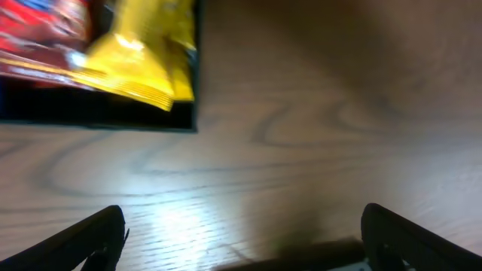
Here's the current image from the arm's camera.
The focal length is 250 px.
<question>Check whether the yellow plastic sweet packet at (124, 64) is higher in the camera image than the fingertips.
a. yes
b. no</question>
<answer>a. yes</answer>
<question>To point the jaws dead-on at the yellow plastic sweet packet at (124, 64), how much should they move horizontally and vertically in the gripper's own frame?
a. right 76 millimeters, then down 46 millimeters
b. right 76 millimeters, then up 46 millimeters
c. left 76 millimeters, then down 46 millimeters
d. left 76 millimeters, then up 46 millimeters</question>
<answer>d. left 76 millimeters, then up 46 millimeters</answer>
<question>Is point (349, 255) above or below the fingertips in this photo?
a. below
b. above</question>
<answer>a. below</answer>
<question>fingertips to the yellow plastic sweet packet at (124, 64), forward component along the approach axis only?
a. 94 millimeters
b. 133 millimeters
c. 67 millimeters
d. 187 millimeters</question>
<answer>a. 94 millimeters</answer>
